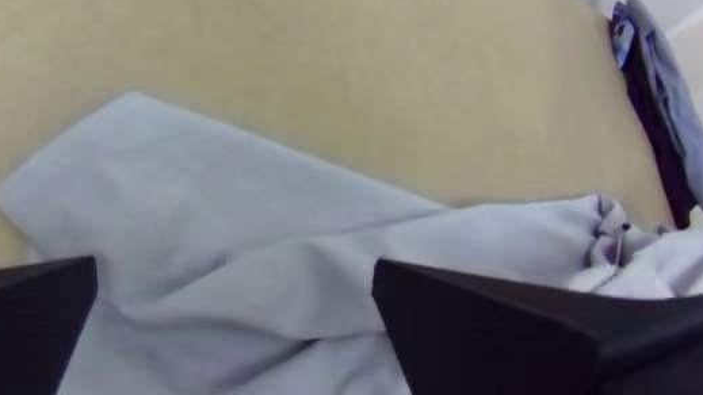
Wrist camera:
Prompt: Depth to the point at (207, 286), please.
[1] 12.1 inches
[2] 6.8 inches
[3] 2.2 inches
[4] 3.8 inches
Response: 2

Prompt: dist the point at (6, 117) to the point at (405, 233)?
[1] 8.0 inches
[2] 5.4 inches
[3] 3.7 inches
Response: 1

Prompt: The point at (405, 233) — depth?
[1] 3.7 inches
[2] 6.0 inches
[3] 9.8 inches
Response: 3

Prompt: Measure the straight-line distance from the point at (233, 77) to the point at (459, 330).
[1] 3.8 inches
[2] 7.0 inches
Response: 2

Prompt: Out of the point at (233, 77) and the point at (459, 330), which is closer in?
[1] the point at (233, 77)
[2] the point at (459, 330)
Response: 2

Prompt: Along the viewing direction, how far away is the point at (344, 387)?
[1] 4.4 inches
[2] 2.5 inches
[3] 14.5 inches
[4] 8.0 inches
Response: 4

